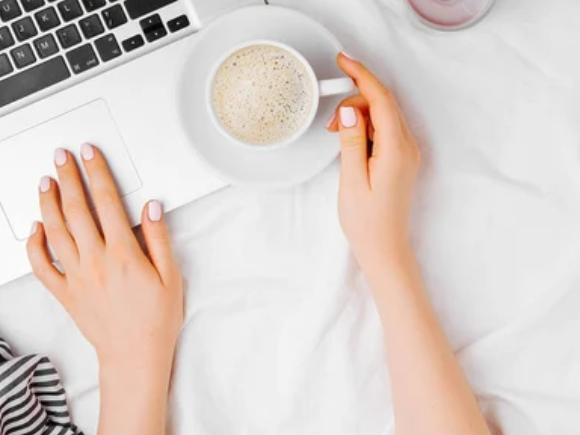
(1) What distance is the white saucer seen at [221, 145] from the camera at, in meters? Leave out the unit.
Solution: 0.92
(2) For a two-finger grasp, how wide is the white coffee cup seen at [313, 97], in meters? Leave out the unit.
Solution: 0.08
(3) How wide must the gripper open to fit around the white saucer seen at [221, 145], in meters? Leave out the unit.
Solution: 0.14
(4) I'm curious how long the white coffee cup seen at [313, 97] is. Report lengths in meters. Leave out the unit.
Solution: 0.11
